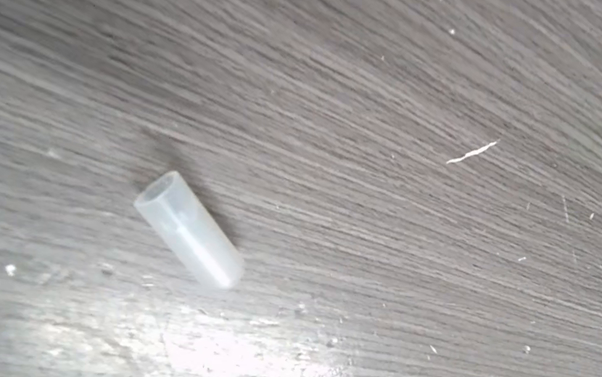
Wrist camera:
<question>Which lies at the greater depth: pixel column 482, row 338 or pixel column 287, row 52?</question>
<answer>Pixel column 482, row 338</answer>
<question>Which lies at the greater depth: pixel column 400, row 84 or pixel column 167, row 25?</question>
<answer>Pixel column 400, row 84</answer>
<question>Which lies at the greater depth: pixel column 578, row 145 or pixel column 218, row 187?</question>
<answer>Pixel column 578, row 145</answer>
